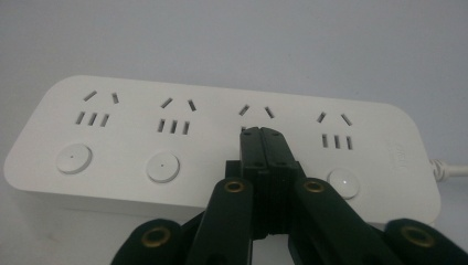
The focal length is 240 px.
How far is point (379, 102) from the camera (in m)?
0.177
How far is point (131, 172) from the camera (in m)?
0.110
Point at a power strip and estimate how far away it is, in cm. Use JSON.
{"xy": [127, 142], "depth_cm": 11.7}
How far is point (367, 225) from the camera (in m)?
0.053
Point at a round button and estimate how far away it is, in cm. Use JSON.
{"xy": [75, 156], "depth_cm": 11.0}
